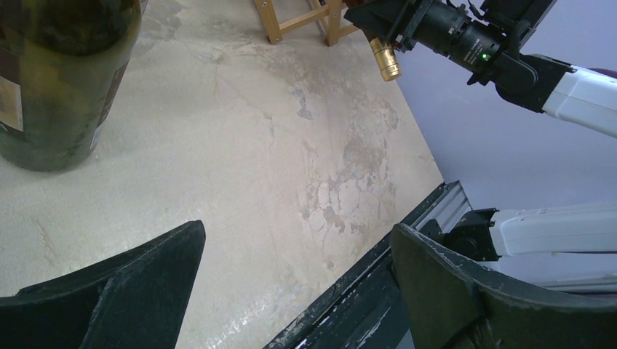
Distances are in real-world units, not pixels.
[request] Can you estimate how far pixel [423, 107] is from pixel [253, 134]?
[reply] around 52.4 cm
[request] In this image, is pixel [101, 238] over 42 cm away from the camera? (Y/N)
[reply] N
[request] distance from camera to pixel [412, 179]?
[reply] around 67.0 cm
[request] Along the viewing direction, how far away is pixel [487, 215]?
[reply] around 49.7 cm
